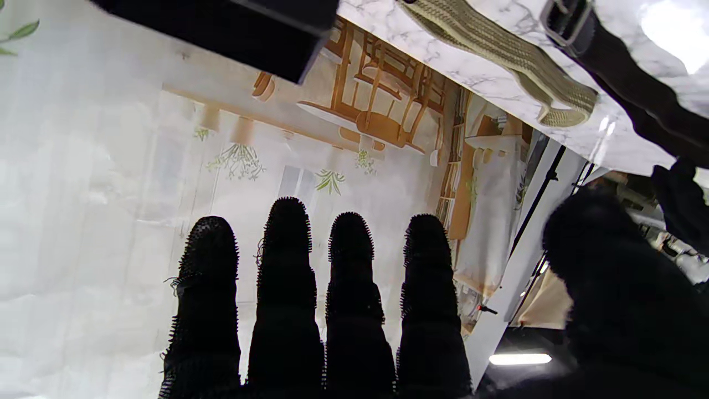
### Which is at a greater distance from the camera, the spot at (348, 107) or the spot at (121, 262)? Reply in plain English.
It would be the spot at (348, 107).

### Which is at a greater distance from the camera, the spot at (358, 80) or the spot at (203, 197)? Reply in plain English.
It would be the spot at (358, 80).

### Which is at a greater distance from the camera, the spot at (445, 40) or the spot at (320, 259)? Reply in plain English.
It would be the spot at (320, 259).

### Estimate depth: the spot at (296, 68). [cm] Reply in plain English.
Depth: 22.4 centimeters.

### What is the Euclidean distance between the spot at (203, 197) and the spot at (121, 262)? [cm] Reply in plain English.
Around 16.2 centimeters, point to point.

### If you stretched a string from the spot at (320, 259) straight to the spot at (296, 68), how long would it be? [cm] Reply in plain English.
It's about 54.9 centimeters.

